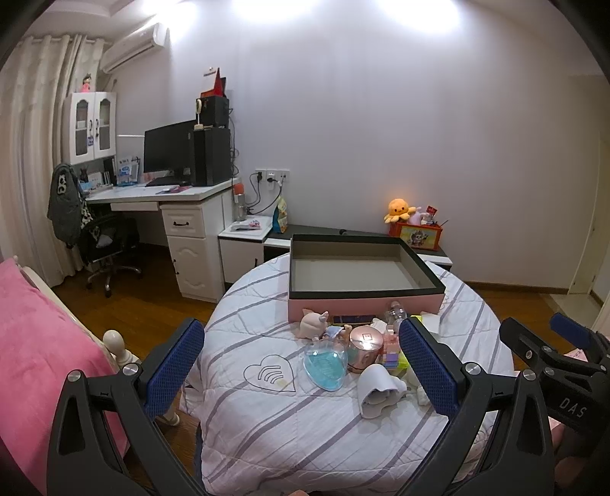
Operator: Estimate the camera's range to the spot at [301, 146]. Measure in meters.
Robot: 1.47 meters
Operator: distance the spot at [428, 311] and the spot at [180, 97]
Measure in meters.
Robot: 2.08 meters
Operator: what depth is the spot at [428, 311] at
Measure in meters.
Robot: 0.38 meters
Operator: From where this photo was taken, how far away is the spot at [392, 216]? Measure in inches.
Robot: 55 inches
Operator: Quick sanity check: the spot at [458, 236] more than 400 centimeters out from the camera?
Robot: No
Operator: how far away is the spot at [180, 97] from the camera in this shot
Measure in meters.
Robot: 1.42 meters
